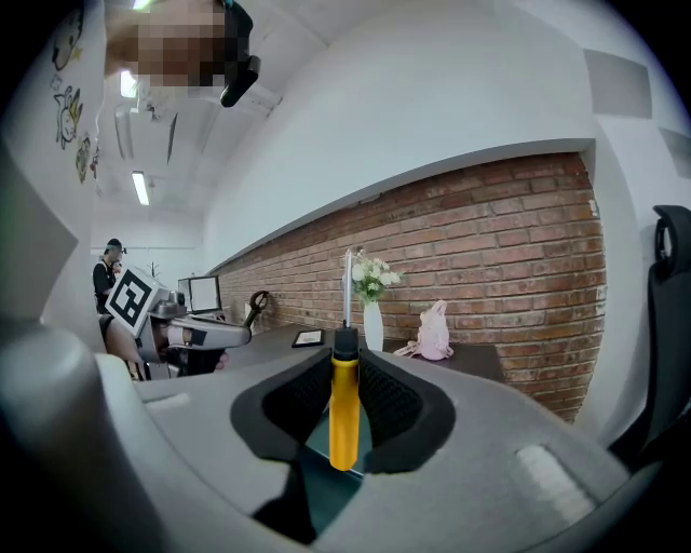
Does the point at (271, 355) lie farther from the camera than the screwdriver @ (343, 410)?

yes

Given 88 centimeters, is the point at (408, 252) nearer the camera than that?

yes

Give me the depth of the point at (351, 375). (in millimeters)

100

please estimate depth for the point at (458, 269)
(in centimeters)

54.5

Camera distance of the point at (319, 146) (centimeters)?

75.1

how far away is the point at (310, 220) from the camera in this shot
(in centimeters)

92.8

